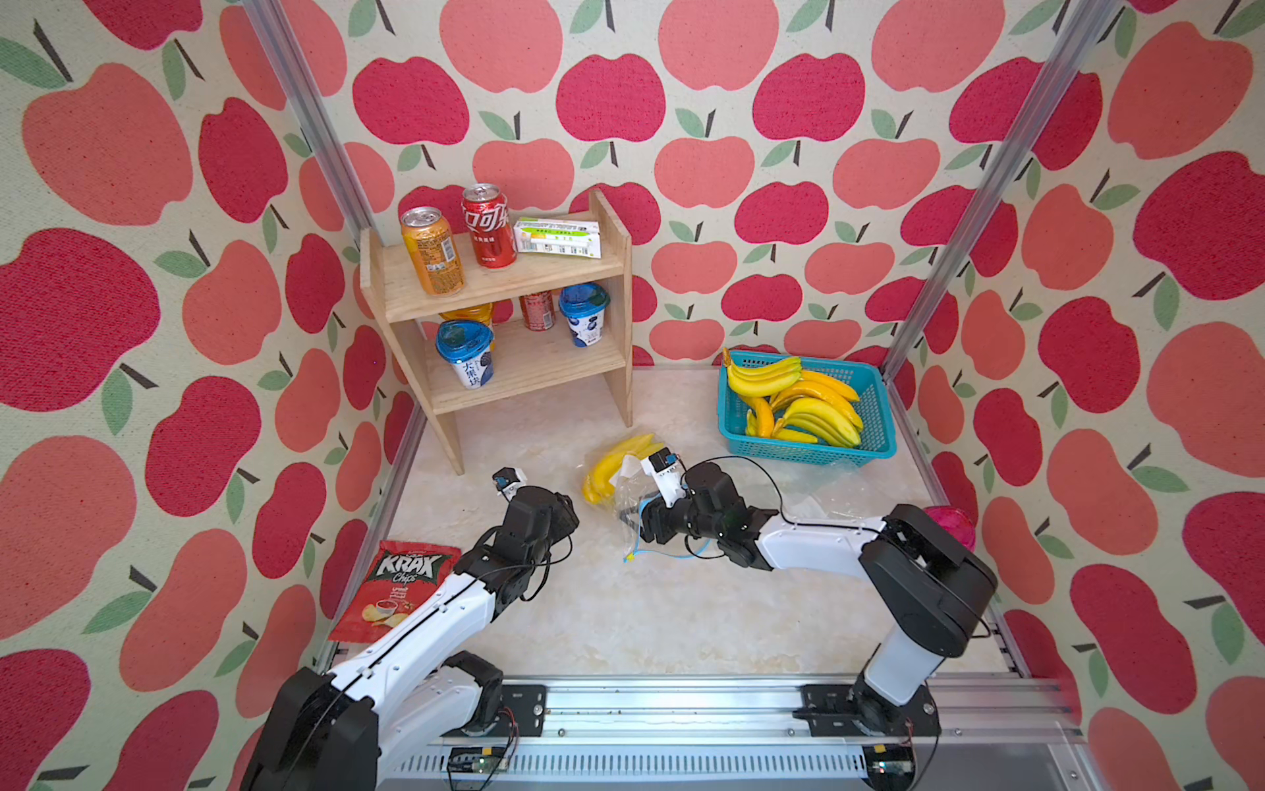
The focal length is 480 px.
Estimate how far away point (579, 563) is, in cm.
92.0
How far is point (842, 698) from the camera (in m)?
0.76
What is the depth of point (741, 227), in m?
1.00
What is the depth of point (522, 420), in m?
1.13
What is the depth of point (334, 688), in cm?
43.1
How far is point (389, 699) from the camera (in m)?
0.44
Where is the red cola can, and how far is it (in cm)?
(486, 209), 70.2 cm
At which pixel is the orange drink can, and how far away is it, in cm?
(426, 233), 65.4 cm
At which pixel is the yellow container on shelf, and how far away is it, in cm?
(481, 313), 89.3 cm
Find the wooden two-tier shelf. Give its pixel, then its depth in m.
(526, 362), 0.955 m
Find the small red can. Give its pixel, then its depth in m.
(539, 309), 0.954 m
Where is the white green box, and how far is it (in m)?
(578, 238), 0.775 m
